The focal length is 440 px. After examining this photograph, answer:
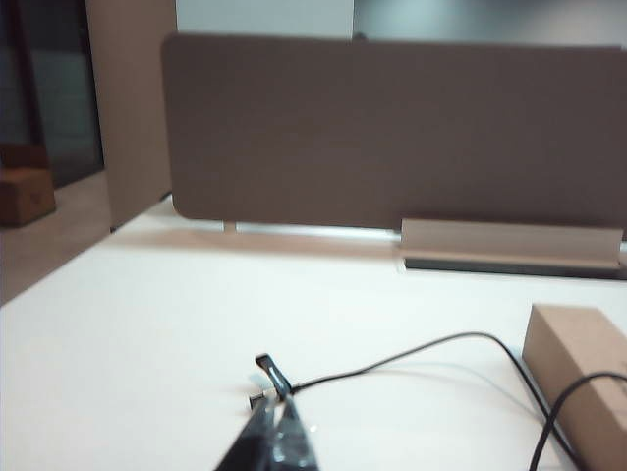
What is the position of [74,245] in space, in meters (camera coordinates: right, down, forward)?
(-1.454, 0.060, 2.755)

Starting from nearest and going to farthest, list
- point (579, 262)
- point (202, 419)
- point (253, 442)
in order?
point (253, 442), point (202, 419), point (579, 262)

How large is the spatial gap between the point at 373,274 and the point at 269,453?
0.606m

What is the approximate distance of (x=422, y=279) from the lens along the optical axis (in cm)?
67.6

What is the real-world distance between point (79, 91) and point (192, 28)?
9.364 feet

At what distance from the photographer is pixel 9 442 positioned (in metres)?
0.356

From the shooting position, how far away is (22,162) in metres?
3.440

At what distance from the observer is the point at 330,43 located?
0.724m

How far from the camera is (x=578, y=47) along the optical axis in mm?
688

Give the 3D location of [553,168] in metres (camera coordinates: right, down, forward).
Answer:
(0.410, -0.114, 0.757)

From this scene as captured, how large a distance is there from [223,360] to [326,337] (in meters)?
0.119

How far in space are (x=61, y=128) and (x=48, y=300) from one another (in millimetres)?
3730

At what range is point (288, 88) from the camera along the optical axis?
756 mm

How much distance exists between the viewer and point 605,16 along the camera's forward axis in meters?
3.123

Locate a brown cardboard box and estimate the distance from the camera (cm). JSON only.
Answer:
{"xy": [562, 355], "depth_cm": 39.1}

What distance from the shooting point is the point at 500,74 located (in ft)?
2.334

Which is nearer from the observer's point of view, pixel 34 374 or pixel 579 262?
pixel 34 374

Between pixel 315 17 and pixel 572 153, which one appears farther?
pixel 315 17
